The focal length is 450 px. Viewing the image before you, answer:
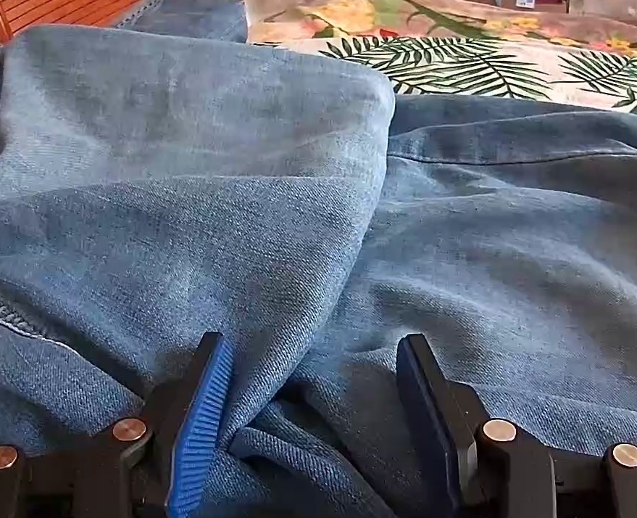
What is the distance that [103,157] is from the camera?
19.5cm

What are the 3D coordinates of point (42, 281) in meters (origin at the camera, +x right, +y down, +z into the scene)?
(-0.098, 0.009, 0.140)

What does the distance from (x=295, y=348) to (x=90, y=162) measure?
140 millimetres

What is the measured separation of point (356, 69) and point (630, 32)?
4.181 ft

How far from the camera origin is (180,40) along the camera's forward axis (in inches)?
9.09

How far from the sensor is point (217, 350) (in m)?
0.112

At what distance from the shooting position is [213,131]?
0.666 ft

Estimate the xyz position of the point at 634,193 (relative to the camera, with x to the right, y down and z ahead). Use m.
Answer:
(0.149, -0.029, 0.174)

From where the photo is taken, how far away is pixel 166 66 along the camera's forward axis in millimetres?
221

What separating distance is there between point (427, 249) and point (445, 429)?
10.3 cm

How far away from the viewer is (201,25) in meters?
0.376

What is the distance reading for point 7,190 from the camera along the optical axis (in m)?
0.176

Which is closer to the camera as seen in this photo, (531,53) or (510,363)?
(510,363)

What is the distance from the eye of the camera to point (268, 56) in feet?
0.756

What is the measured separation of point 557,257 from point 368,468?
0.109 metres

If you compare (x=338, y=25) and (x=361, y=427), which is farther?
(x=338, y=25)

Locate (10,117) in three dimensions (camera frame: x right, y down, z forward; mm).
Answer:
(-171, -76, 199)

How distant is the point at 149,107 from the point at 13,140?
78mm

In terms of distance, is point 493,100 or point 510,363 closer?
point 510,363

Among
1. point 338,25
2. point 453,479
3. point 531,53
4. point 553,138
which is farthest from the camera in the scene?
point 338,25

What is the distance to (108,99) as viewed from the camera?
214mm

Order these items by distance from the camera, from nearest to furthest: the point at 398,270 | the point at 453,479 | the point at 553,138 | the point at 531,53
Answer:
the point at 453,479 < the point at 398,270 < the point at 553,138 < the point at 531,53

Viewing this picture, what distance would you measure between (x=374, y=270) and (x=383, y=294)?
0.015 m
